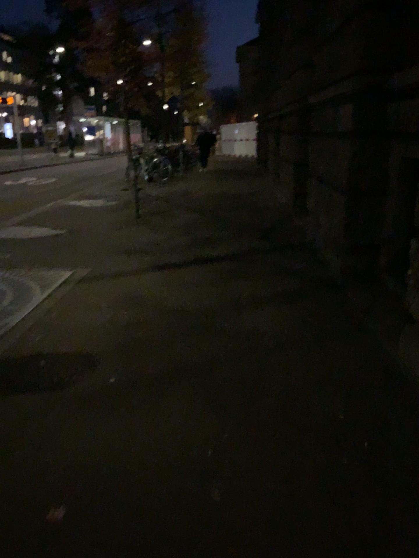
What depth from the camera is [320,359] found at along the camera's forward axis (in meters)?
2.88

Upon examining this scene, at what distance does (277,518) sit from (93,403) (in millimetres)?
1137

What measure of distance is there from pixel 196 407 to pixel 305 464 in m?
0.64

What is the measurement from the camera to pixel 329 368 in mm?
2768

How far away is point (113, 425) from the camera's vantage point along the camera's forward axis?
2230 mm

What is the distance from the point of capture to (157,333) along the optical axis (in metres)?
3.29

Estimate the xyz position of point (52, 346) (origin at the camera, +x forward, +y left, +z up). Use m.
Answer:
(3.13, 1.04, -0.49)

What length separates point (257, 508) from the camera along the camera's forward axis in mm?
1726

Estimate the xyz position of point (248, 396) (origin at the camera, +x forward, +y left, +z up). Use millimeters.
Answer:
(2479, -213, -657)

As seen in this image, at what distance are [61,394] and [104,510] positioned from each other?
36.2 inches

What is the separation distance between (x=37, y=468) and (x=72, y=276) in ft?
9.82

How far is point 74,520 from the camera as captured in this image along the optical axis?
1.67 meters

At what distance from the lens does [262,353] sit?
298 cm

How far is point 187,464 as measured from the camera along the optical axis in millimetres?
1965

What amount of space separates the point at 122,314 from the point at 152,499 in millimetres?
2031

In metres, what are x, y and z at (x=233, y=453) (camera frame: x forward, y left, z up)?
(2.03, -0.11, -0.78)

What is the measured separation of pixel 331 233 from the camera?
14.8ft
